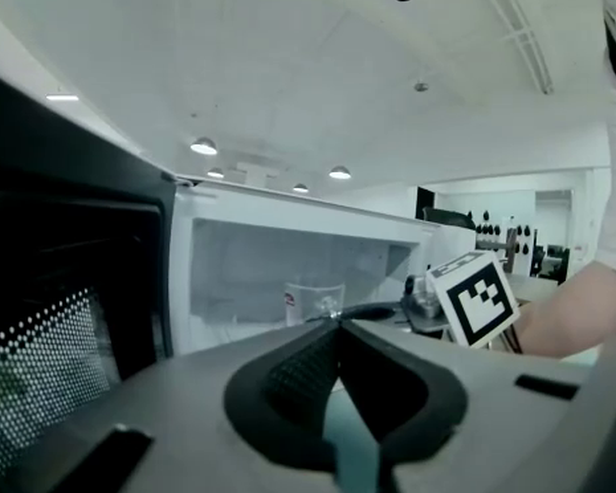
Is it the case that point [211, 146] is closer to the camera than point [304, 62]? Answer in JSON. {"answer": false}
Find the distance between point [460, 163] and the camera. In m, please. Answer in JSON. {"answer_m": 2.77}
Depth reading at point [390, 175]? In m, please. Answer in JSON. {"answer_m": 4.29}
Point [510, 182] — depth? In m, please. Answer in JSON. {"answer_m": 2.98}
Quick one: depth of point [342, 119]? In m, please. Answer in JSON. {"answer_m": 3.85}
